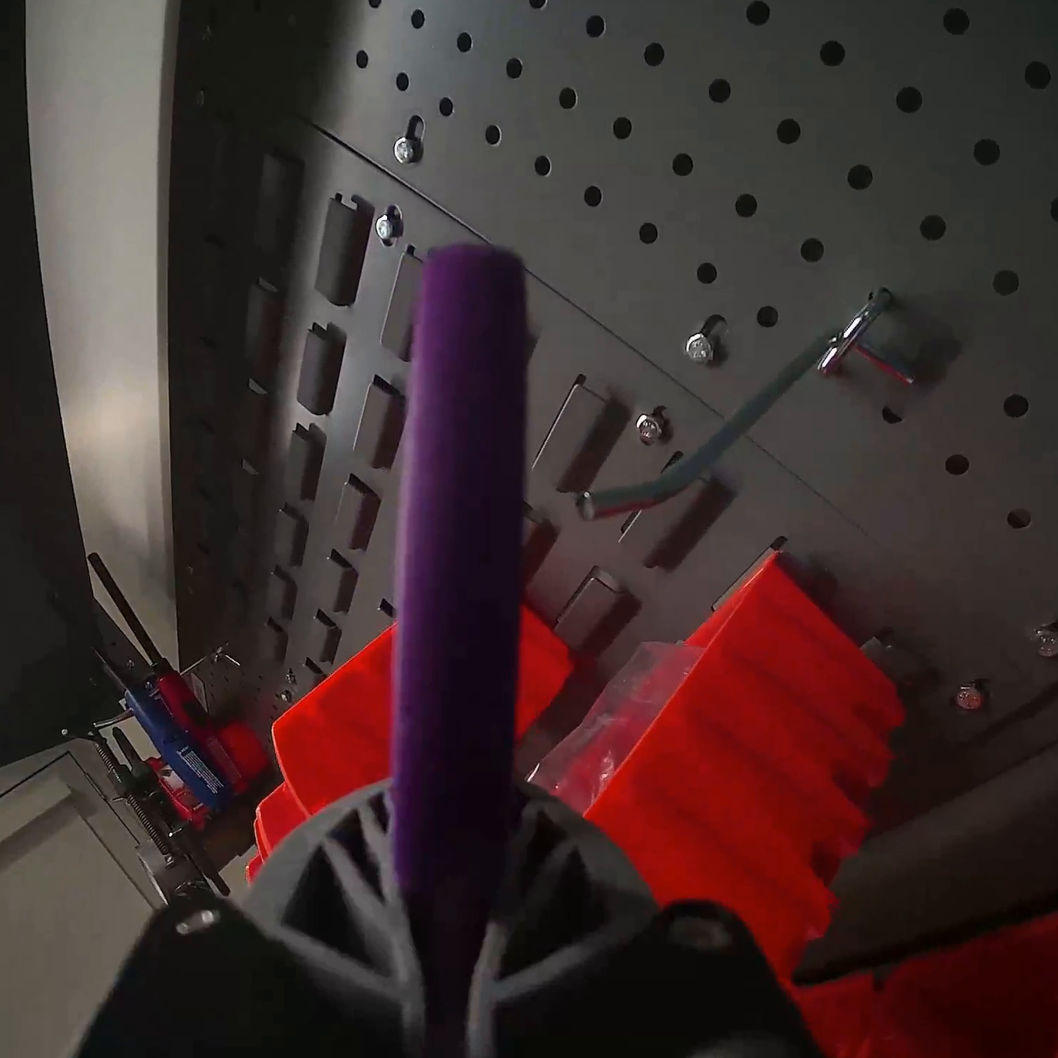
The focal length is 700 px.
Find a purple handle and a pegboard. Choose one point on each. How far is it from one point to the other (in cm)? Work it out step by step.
Purple handle: at (466, 419), depth: about 7.3 cm
Pegboard: at (753, 113), depth: about 19.0 cm
Difference across the image: about 15.6 cm
Depth difference = 19.0 - 7.3 = 11.7 cm
Distance = sqrt(difference across the image^2 + depth difference^2) = sqrt(15.6^2 + 11.7^2) = 19.5 cm
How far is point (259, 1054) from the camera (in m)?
0.061
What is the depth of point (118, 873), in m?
2.333
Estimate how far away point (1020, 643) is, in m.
0.208
